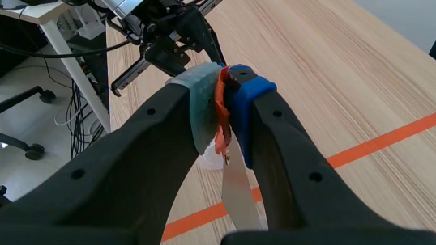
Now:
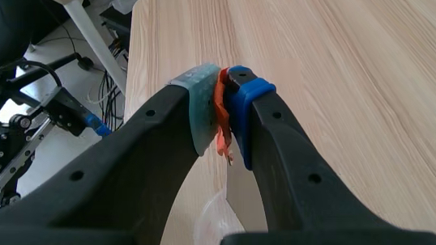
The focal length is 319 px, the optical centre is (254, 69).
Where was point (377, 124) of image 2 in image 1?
[294, 73]
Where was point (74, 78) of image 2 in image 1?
[36, 111]
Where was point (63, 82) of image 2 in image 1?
[25, 116]
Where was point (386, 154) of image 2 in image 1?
[301, 88]
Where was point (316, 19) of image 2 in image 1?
[251, 16]
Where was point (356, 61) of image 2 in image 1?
[280, 39]
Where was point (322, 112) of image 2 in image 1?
[257, 70]
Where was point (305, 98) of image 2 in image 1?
[245, 64]
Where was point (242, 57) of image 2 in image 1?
hidden
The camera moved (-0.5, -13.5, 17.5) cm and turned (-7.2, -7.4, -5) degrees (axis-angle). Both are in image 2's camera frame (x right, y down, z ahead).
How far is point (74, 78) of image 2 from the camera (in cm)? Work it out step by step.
Same point in image 1: (36, 111)
Lens distortion: small
With the camera's turn undone = (36, 111) rotated by (7.2, 7.4, 5) degrees = (92, 53)
Parallax in y = 53 − 78 = -25 px
Pixels from centre = 53 − 69 = -16 px
Depth = (focal length × move down − pixels from centre × move ahead) / parallax = (319 × (-13.5) − (-16) × 17.5) / (-25) = (-4306.5 − (-280)) / (-25) = -4026.5 / (-25) = 161.1 cm
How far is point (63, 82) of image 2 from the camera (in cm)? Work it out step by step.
Same point in image 1: (25, 116)
Lens distortion: small
With the camera's turn undone = (25, 116) rotated by (7.2, 7.4, 5) degrees = (82, 57)
Parallax in y = 57 − 82 = -25 px
Pixels from centre = 57 − 69 = -12 px
Depth = (focal length × move down − pixels from centre × move ahead) / parallax = (319 × (-13.5) − (-12) × 17.5) / (-25) = (-4306.5 − (-210)) / (-25) = -4096.5 / (-25) = 163.9 cm
